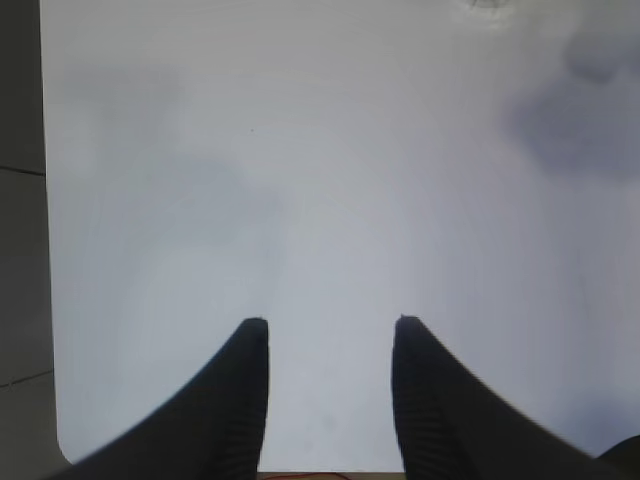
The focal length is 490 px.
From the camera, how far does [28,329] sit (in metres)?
0.424

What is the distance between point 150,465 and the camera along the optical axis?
0.208 feet

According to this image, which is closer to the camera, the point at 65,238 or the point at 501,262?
the point at 501,262

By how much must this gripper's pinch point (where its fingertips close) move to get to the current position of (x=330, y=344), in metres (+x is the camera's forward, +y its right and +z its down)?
(0.242, 0.005, 0.057)

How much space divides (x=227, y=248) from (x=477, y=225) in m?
0.189

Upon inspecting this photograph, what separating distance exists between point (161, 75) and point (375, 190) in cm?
20.4

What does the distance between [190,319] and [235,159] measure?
0.132 meters

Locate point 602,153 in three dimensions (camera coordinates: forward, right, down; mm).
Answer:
(329, 187, -47)

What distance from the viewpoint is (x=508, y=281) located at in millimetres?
337

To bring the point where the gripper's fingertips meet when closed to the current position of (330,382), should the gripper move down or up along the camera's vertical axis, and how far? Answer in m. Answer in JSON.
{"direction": "down", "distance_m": 0.084}

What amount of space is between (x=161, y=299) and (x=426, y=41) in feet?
0.935

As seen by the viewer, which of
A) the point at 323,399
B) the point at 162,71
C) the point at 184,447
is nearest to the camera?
the point at 184,447

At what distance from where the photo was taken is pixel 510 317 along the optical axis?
335 mm

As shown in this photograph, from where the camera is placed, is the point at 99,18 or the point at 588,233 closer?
the point at 588,233

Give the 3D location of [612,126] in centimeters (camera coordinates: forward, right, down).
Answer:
(32.9, 19.4, -6.5)

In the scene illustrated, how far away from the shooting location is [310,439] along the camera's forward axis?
14.24 inches

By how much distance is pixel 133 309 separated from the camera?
0.403 m

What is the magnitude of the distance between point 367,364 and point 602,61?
0.263 metres

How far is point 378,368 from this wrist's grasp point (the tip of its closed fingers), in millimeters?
247

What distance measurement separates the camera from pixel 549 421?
32.5 centimetres

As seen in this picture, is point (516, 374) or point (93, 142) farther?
point (93, 142)

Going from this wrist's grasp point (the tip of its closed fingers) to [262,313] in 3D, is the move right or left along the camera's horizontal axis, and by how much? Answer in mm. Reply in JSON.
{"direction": "left", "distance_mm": 47}

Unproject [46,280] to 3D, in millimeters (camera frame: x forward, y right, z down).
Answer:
(424, -234, 48)

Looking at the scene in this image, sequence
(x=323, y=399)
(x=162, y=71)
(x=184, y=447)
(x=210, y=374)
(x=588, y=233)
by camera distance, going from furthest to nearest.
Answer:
(x=162, y=71), (x=323, y=399), (x=588, y=233), (x=210, y=374), (x=184, y=447)

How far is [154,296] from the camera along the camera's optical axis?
39.9 cm

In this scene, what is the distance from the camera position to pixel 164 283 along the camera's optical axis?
398 millimetres

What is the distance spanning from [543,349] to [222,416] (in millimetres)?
305
